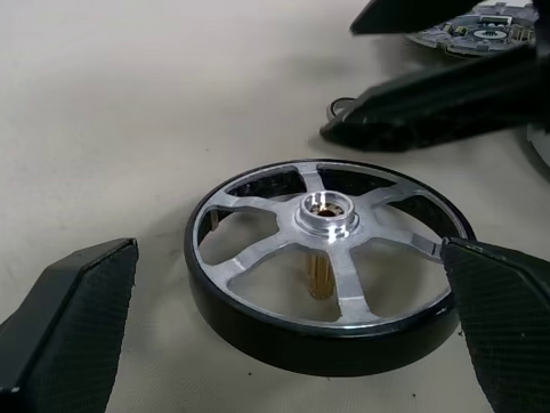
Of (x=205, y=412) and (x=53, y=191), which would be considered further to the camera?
(x=53, y=191)

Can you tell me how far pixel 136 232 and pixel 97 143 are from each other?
4.7cm

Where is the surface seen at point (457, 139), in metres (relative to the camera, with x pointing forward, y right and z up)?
(0.151, 0.060, 0.022)

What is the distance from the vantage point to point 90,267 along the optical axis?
0.249ft

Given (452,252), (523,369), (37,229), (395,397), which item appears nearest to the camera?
(523,369)

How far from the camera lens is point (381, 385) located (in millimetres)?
123

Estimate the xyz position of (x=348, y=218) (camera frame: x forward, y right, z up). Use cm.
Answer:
(12.7, 2.0, -0.3)

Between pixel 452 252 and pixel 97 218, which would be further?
pixel 97 218

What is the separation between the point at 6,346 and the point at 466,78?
5.58 inches

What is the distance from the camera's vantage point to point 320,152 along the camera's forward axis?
18.5 centimetres

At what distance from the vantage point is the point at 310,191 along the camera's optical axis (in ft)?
0.474

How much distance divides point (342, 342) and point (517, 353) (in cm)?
3.6

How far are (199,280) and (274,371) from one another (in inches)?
1.37

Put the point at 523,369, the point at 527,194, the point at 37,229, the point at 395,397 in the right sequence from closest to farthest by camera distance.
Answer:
the point at 523,369
the point at 395,397
the point at 37,229
the point at 527,194

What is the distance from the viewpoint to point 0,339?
2.35 inches

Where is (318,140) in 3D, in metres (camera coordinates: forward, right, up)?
(0.190, 0.018, 0.027)

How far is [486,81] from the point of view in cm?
14.1

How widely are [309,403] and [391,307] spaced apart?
0.041 metres

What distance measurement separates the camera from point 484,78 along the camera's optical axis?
14.1cm

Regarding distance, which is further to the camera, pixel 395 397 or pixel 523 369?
pixel 395 397

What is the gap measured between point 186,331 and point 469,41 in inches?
7.57

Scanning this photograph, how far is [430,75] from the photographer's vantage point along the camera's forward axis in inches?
5.92

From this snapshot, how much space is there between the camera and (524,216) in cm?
17.4
